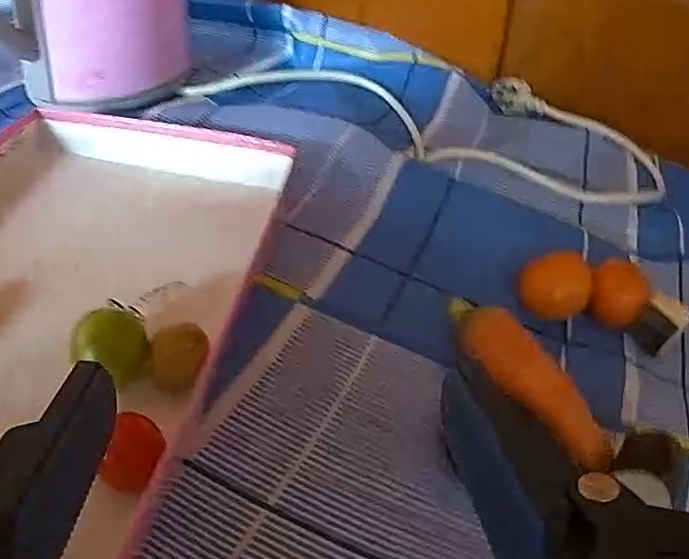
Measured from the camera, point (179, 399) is 8.9 inches away.
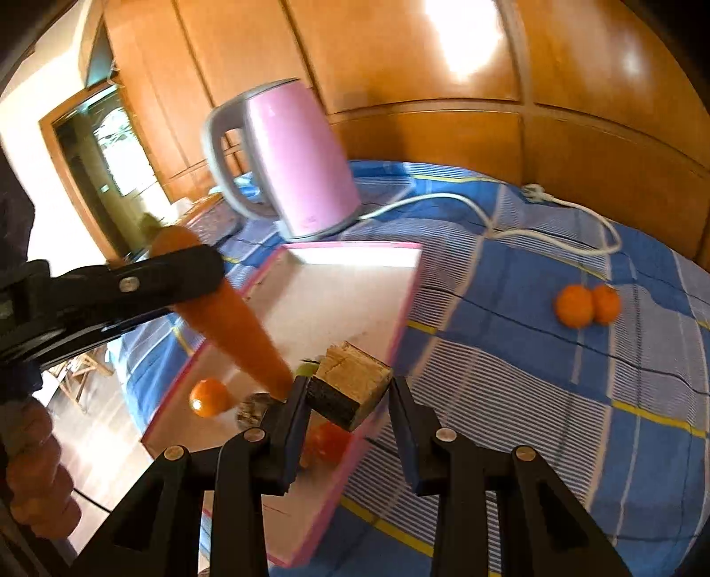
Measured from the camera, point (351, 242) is 11.9 inches away.
